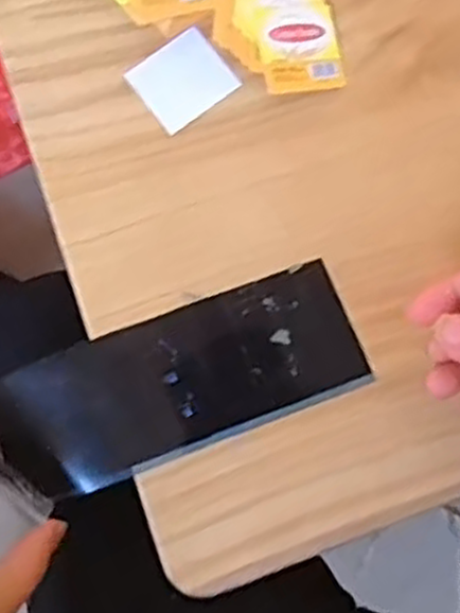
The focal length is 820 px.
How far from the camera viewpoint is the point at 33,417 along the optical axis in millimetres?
386

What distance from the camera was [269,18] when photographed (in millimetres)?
382

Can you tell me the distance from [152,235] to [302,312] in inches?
3.04

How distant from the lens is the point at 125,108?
386 mm

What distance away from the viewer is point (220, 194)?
382 mm

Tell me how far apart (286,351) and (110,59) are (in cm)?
16.4

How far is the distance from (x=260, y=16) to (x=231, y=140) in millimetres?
62

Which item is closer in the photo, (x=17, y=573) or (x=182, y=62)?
(x=17, y=573)

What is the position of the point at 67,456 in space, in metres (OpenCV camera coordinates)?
(-0.075, 0.068, 0.385)

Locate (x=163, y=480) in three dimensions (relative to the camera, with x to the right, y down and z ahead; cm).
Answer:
(-2.9, 7.5, 36.9)

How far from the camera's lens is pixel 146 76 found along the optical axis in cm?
38.7

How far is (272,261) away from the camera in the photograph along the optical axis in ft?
1.248

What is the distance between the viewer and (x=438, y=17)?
1.297 feet

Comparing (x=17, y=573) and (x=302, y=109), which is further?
(x=302, y=109)

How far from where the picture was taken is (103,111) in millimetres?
385

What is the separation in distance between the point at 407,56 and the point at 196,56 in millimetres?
104

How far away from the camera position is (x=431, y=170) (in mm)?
389

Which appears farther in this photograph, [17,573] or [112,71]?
[112,71]

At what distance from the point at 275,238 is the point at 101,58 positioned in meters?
0.123

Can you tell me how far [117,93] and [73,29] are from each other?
4.1 centimetres

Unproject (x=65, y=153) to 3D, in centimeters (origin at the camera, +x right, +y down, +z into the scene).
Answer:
(-7.8, -7.2, 37.9)
